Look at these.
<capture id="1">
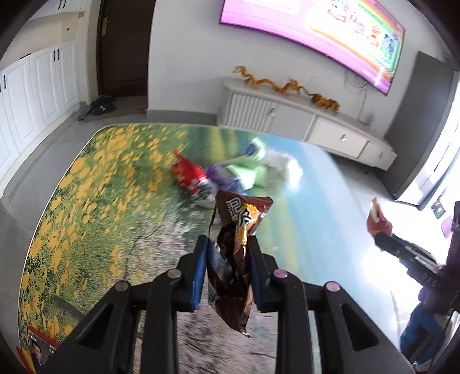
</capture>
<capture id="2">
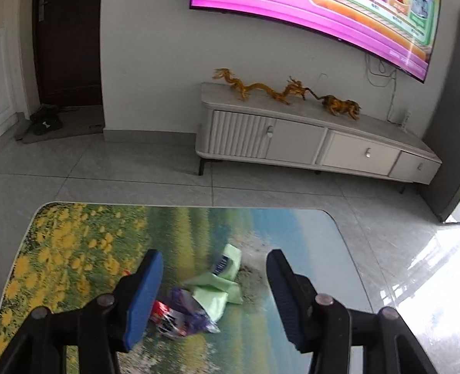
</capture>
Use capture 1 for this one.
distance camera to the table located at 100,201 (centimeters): 20.5
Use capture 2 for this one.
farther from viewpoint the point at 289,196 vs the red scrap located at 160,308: point at 289,196
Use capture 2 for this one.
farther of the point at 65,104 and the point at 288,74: point at 65,104
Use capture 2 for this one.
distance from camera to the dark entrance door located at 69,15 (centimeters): 119.8
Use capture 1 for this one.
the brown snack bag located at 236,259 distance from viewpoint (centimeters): 9.8
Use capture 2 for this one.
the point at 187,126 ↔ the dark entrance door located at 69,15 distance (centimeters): 145.2
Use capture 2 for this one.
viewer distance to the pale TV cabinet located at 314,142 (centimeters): 115.4
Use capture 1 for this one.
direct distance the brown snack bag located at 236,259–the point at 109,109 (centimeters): 191.6
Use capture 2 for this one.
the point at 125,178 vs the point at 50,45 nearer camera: point at 125,178
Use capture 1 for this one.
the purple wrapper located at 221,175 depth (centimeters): 23.1
